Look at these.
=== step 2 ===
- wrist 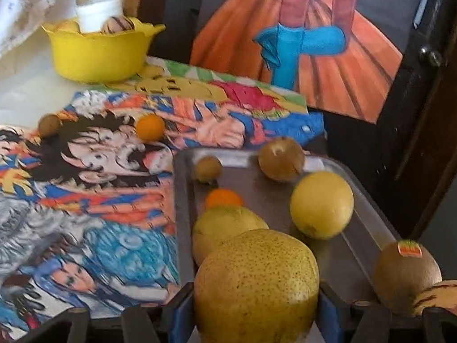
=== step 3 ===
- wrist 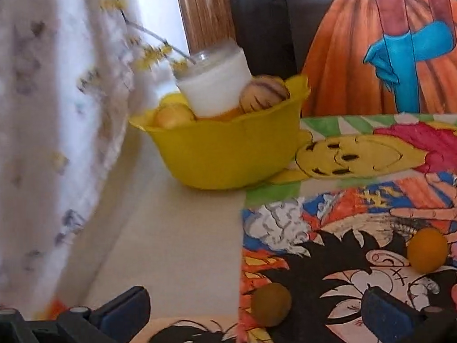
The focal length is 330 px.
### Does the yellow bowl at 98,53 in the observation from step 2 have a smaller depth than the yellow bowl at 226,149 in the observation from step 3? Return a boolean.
False

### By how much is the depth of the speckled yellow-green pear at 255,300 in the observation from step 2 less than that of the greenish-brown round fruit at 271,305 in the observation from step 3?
9.5 centimeters

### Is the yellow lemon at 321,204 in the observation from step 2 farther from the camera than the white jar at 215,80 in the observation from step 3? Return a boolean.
False

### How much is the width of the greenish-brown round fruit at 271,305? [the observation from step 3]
2.8 centimeters

